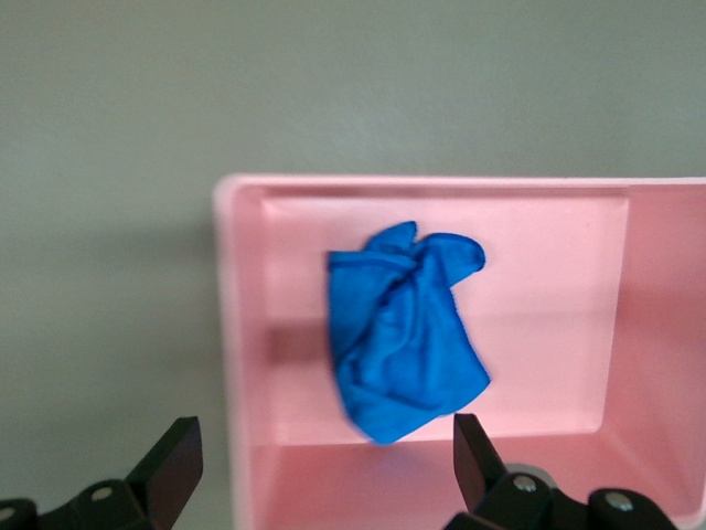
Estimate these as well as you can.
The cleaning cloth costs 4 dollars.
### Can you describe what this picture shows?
A crumpled blue cloth lies inside a pink plastic bin on a grey-green surface, with two black gripper fingers at the bottom of the view.

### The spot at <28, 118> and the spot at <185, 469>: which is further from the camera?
the spot at <28, 118>

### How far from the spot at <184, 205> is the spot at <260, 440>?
18.6 cm

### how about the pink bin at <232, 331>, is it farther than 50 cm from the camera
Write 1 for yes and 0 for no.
0

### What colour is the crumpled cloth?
The crumpled cloth is blue.

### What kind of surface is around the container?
A plain grey-green surface

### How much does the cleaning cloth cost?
The cleaning cloth costs 4 dollars.

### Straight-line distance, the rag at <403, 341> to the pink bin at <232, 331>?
13.3 cm

